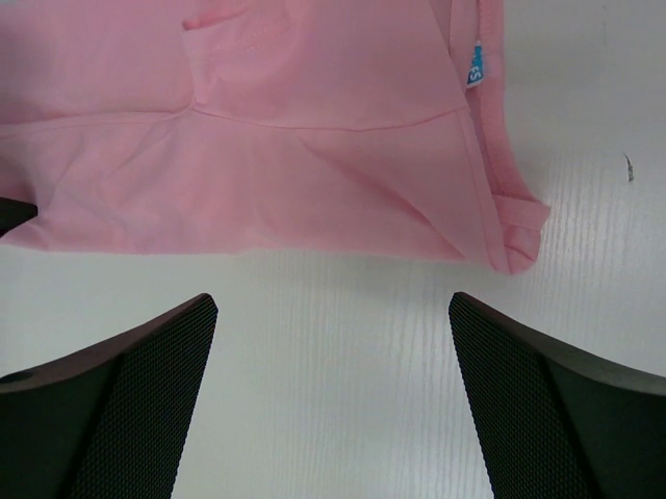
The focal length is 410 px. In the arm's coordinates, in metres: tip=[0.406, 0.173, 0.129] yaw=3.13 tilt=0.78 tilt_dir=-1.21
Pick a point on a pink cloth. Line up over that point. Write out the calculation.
Pink cloth: at (170, 125)
Where the gripper would land: (394, 254)
Error right in the picture ≈ -0.161 m
Error up in the picture ≈ 0.086 m
Picture right, in the arm's axes = (cos(yaw), sin(yaw)) = (cos(3.13), sin(3.13)) = (-1.000, 0.012)
Picture up, in the arm's axes = (-sin(yaw), cos(yaw)) = (-0.012, -1.000)
Move = error right × picture right + error up × picture up = -0.161 × (-1.000, 0.012) + 0.086 × (-0.012, -1.000) = (0.160, -0.088) m
Target = tip + move = (0.406, 0.173) + (0.160, -0.088) = (0.566, 0.085) m
Distance to move = √(0.160² + (-0.088)²) = 0.183 m
Already lined up (within 0.02 m)? 0.183 ≥ 0.02, so no
